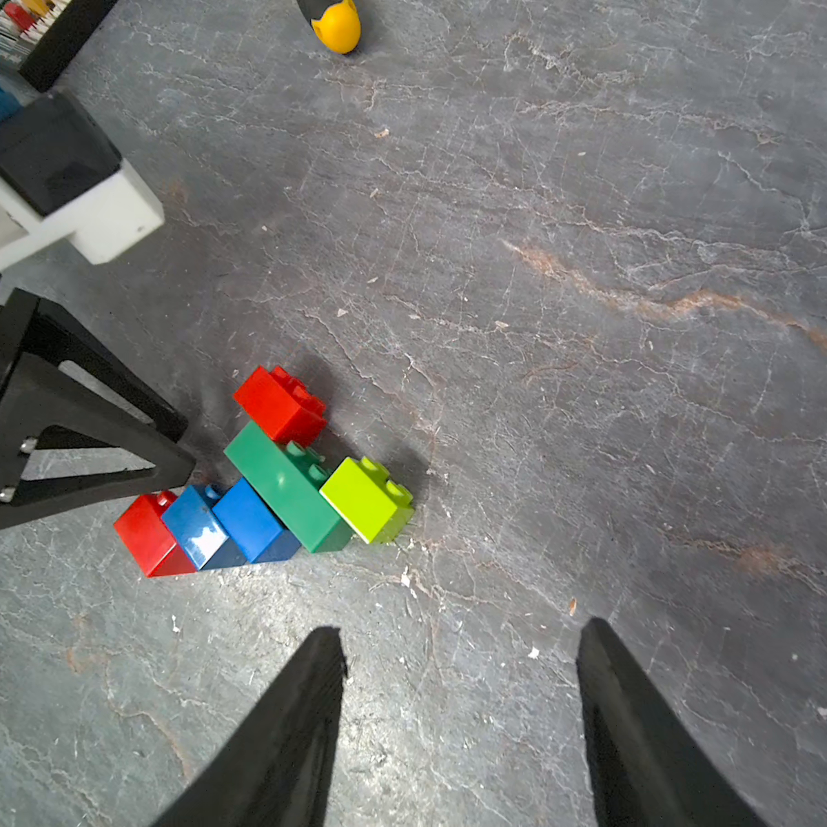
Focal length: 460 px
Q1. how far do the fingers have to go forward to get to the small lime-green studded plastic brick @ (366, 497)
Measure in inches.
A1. 3.8 inches

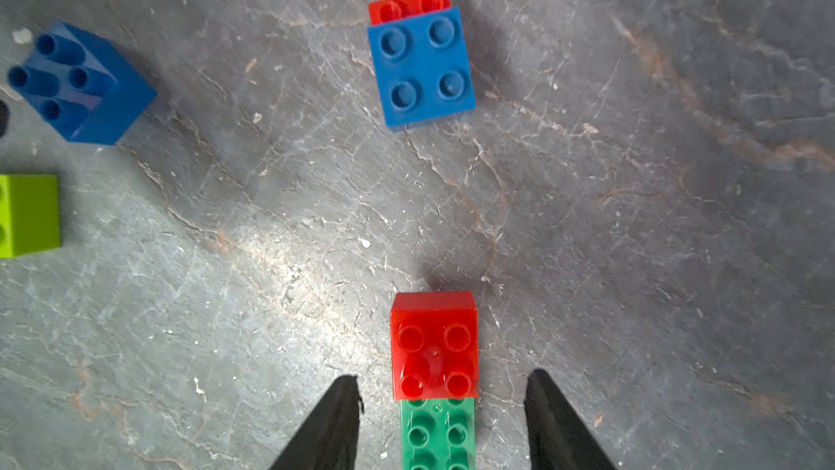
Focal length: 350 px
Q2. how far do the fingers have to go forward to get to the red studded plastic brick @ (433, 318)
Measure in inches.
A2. 1.3 inches

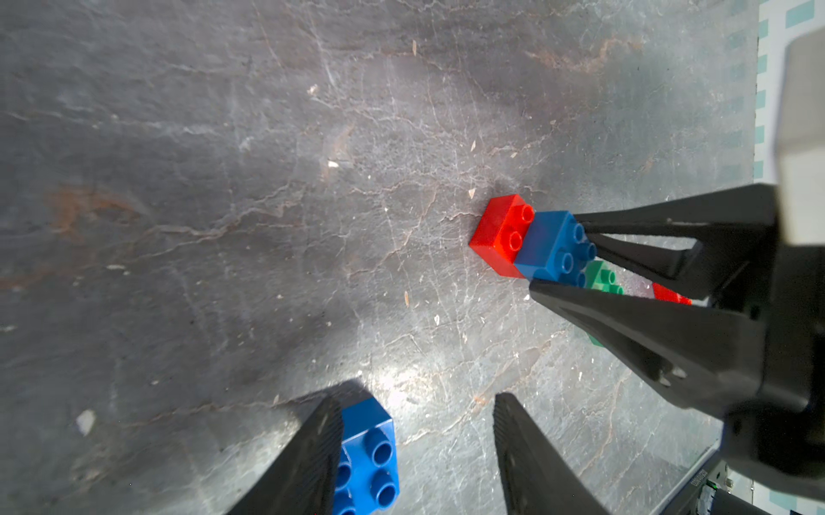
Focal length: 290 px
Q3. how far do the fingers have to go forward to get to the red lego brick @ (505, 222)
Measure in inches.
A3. 3.0 inches

